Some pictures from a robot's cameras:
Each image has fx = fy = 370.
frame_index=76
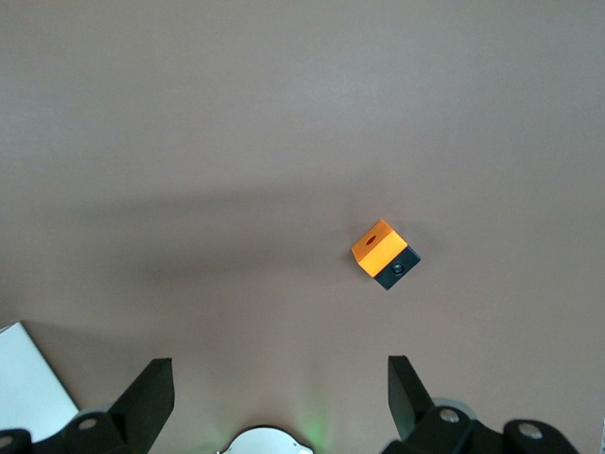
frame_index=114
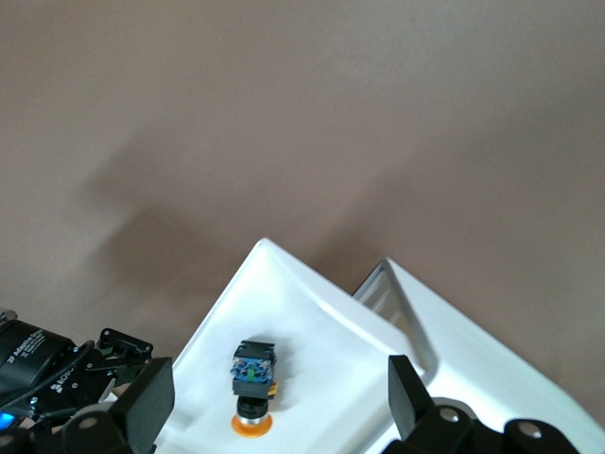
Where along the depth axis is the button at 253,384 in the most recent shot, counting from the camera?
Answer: Somewhere near 316 millimetres.
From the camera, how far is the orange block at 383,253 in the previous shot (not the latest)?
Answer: Approximately 533 millimetres.
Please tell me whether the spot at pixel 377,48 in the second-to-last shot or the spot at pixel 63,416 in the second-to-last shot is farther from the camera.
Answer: It would be the spot at pixel 63,416 in the second-to-last shot.
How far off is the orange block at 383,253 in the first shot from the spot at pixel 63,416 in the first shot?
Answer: My estimate is 616 millimetres.
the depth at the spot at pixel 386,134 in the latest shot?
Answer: 490 millimetres.
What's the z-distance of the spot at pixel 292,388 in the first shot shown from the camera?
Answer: Roughly 672 millimetres from the viewpoint.
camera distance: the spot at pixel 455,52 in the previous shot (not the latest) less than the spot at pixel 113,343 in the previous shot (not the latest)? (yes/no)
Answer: yes
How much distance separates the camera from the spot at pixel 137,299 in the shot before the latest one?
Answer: About 621 millimetres.
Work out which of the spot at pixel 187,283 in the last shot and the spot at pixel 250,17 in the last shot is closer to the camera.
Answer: The spot at pixel 250,17 in the last shot sits closer.
